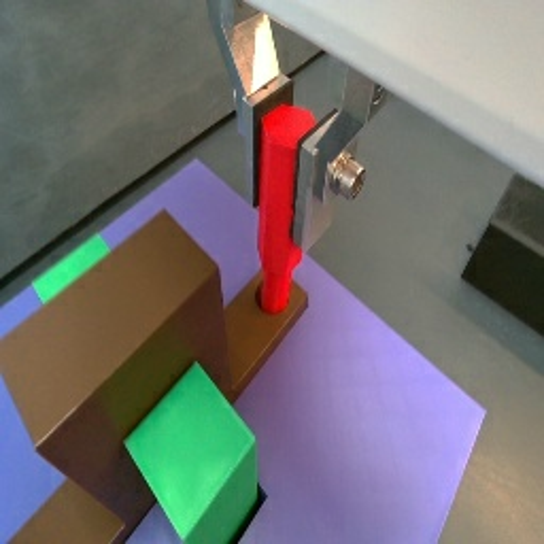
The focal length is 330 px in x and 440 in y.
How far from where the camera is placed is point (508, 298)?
25.8cm

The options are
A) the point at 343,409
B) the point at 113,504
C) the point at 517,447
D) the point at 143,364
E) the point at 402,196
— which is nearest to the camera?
the point at 143,364

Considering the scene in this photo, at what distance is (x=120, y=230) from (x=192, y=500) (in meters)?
0.165

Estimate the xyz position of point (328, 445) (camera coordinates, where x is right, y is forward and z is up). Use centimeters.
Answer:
(3.0, 15.8, -6.1)

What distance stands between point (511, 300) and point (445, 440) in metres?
0.150

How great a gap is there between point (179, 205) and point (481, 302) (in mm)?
244

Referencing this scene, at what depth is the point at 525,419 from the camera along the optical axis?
0.220 metres

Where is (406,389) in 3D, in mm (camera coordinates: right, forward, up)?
(74, 172, -45)

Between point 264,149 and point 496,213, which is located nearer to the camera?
point 264,149

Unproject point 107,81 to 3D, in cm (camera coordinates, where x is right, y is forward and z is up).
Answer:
(-14.8, 30.8, 13.5)

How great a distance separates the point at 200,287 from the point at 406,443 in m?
0.119

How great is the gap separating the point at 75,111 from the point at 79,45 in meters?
0.045

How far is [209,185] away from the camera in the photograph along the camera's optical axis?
248 millimetres

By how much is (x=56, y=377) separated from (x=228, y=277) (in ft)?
0.408

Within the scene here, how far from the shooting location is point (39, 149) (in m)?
0.278

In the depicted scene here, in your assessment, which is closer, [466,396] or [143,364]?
[143,364]

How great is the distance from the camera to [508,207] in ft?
0.960

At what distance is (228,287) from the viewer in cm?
20.2

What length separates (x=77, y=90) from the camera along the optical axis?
0.294m

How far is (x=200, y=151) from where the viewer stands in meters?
0.358

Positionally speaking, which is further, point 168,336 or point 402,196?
point 402,196

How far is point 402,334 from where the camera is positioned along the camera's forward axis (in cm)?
25.1

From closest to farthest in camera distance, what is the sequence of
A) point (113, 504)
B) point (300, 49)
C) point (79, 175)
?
1. point (113, 504)
2. point (79, 175)
3. point (300, 49)
